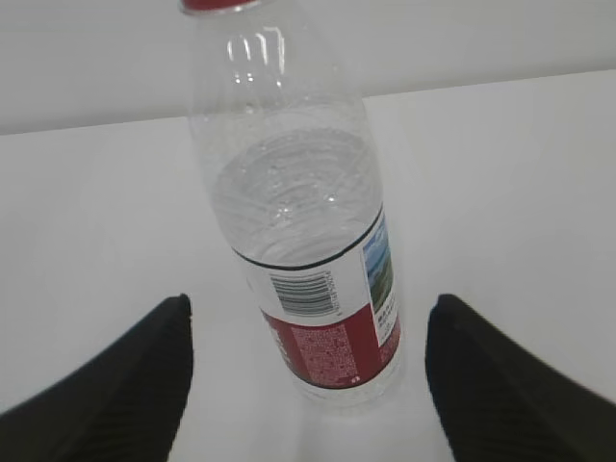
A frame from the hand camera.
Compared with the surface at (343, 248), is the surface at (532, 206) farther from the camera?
Yes
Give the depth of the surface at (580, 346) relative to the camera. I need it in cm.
24.8 cm or so.
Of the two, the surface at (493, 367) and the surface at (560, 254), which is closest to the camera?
Going with the surface at (493, 367).
